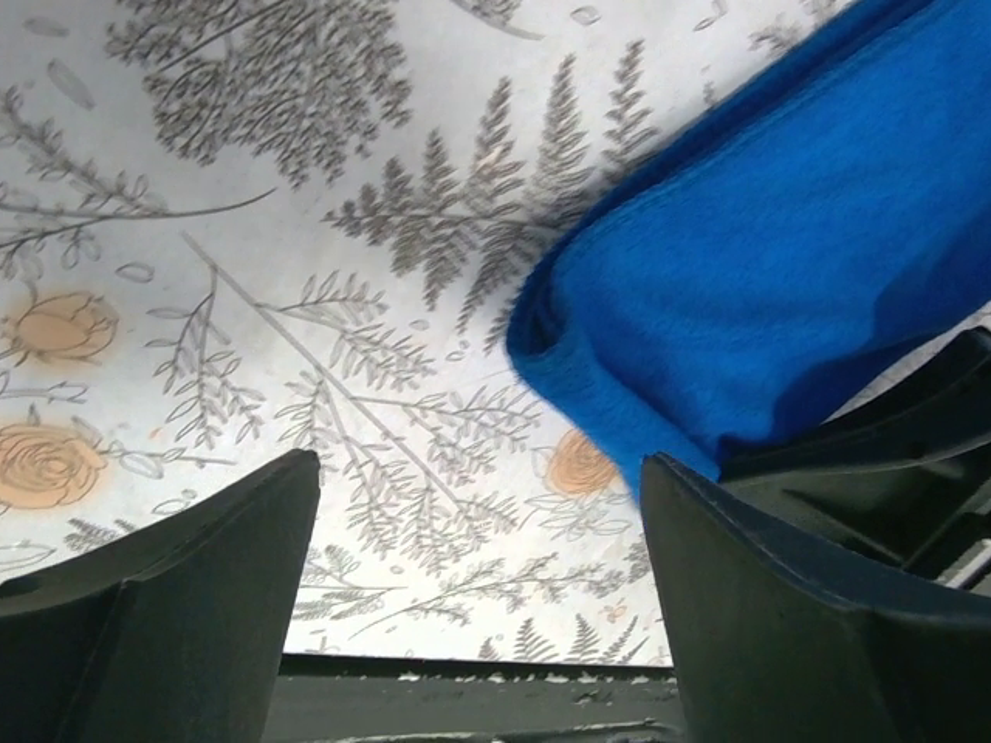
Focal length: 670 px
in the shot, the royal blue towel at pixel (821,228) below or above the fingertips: above
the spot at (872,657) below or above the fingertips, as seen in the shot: below
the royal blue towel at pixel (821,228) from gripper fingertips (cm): 14.5
